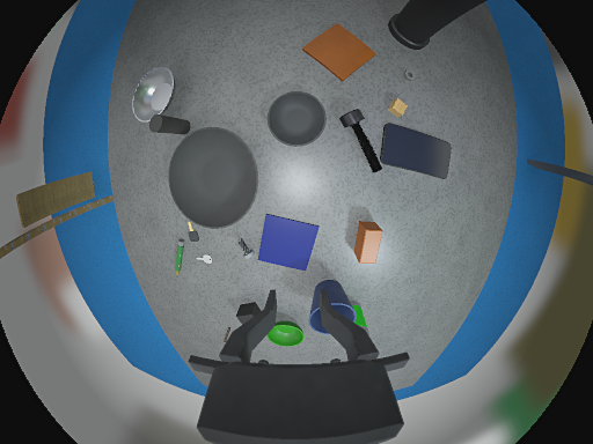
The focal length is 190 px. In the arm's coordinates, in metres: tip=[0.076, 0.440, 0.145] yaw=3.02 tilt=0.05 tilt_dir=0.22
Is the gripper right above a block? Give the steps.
Block: at (367, 242)
Going straight down, the gripper lands at: (302, 215)
Offset right in the image: about 0.114 m
Offset up in the image: about -0.032 m
Image right, in the arm's axes = (cos(yaw), sin(yaw)) = (cos(3.02), sin(3.02)) = (-0.993, 0.121)
Image up, in the arm's axes = (-sin(yaw), cos(yaw)) = (-0.121, -0.993)
Move = offset right * image right + offset up * image up = 0.114 * (-0.993, 0.121) + (-0.032) * (-0.121, -0.993) = (-0.109, 0.046) m
Target = tip + move = (0.076, 0.440) + (-0.109, 0.046) = (-0.033, 0.486) m
Distance to move = sqrt((-0.109)^2 + 0.046^2) = 0.118 m
Lined up (within 0.02 m)? 0.118 >= 0.02, so no
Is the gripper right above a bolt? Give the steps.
Bolt: at (246, 249)
Going straight down, the gripper lands at: (302, 215)
Offset right in the image: about -0.107 m
Offset up in the image: about -0.063 m
Image right, in the arm's axes = (cos(yaw), sin(yaw)) = (cos(3.02), sin(3.02)) = (-0.993, 0.121)
Image up, in the arm's axes = (-sin(yaw), cos(yaw)) = (-0.121, -0.993)
Move = offset right * image right + offset up * image up = -0.107 * (-0.993, 0.121) + (-0.063) * (-0.121, -0.993) = (0.114, 0.050) m
Target = tip + move = (0.076, 0.440) + (0.114, 0.050) = (0.190, 0.490) m
Distance to move = sqrt(0.114^2 + 0.050^2) = 0.124 m
Lined up (within 0.02 m)? 0.124 >= 0.02, so no
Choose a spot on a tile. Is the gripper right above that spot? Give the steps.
Tile: at (287, 242)
Going straight down, the gripper lands at: (302, 215)
Offset right in the image: about -0.027 m
Offset up in the image: about -0.053 m
Image right, in the arm's axes = (cos(yaw), sin(yaw)) = (cos(3.02), sin(3.02)) = (-0.993, 0.121)
Image up, in the arm's axes = (-sin(yaw), cos(yaw)) = (-0.121, -0.993)
Move = offset right * image right + offset up * image up = -0.027 * (-0.993, 0.121) + (-0.053) * (-0.121, -0.993) = (0.033, 0.049) m
Target = tip + move = (0.076, 0.440) + (0.033, 0.049) = (0.109, 0.489) m
Distance to move = sqrt(0.033^2 + 0.049^2) = 0.059 m
Lined up (within 0.02 m)? 0.059 >= 0.02, so no
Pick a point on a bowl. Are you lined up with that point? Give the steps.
Bowl: at (297, 118)
Going straight down, the gripper lands at: (302, 215)
Offset right in the image: about -0.007 m
Offset up in the image: about 0.171 m
Image right, in the arm's axes = (cos(yaw), sin(yaw)) = (cos(3.02), sin(3.02)) = (-0.993, 0.121)
Image up, in the arm's axes = (-sin(yaw), cos(yaw)) = (-0.121, -0.993)
Move = offset right * image right + offset up * image up = -0.007 * (-0.993, 0.121) + 0.171 * (-0.121, -0.993) = (-0.014, -0.171) m
Target = tip + move = (0.076, 0.440) + (-0.014, -0.171) = (0.062, 0.269) m
Distance to move = sqrt((-0.014)^2 + (-0.171)^2) = 0.172 m
Lined up (within 0.02 m)? 0.172 >= 0.02, so no
